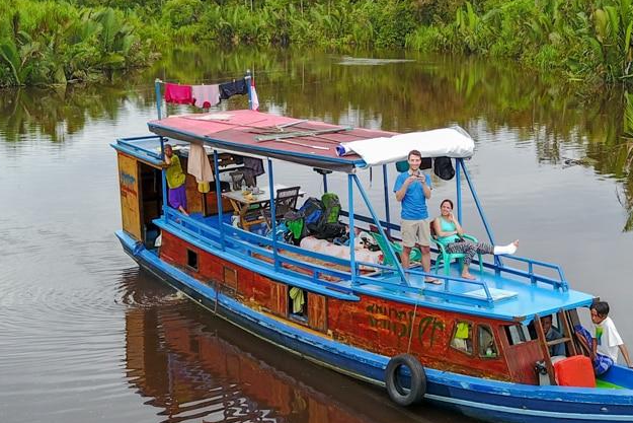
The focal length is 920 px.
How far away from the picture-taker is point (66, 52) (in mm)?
41047

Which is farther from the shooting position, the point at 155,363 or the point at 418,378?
the point at 155,363

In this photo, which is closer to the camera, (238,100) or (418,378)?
(418,378)

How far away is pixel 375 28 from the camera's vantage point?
207 feet

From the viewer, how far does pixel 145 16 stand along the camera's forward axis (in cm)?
7462

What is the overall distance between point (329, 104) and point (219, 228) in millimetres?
21128

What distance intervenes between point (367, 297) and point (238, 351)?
2.50 metres

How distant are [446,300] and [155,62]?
47.9 meters

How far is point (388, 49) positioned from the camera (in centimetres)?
6060

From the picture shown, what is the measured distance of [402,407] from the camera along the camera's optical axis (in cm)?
955

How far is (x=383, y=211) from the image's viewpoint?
665 inches

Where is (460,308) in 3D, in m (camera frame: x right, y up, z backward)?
(1.37, -0.93, -8.75)

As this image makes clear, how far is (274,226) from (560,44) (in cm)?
3058

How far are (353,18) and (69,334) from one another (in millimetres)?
55496

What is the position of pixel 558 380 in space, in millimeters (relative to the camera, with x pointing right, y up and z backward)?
(2245, -1571, -8468)

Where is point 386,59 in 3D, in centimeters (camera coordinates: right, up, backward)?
(398, 866, -5221)

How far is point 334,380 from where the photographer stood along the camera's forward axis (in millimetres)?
10380

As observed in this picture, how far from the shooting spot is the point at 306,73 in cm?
4553

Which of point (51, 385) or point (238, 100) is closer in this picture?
point (51, 385)

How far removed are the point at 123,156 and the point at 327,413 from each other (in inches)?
243

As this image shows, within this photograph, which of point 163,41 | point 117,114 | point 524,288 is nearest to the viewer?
point 524,288

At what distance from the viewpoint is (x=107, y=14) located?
4538 cm

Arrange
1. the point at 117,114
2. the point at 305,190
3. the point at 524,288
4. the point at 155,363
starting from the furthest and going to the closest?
the point at 117,114 > the point at 305,190 > the point at 155,363 > the point at 524,288
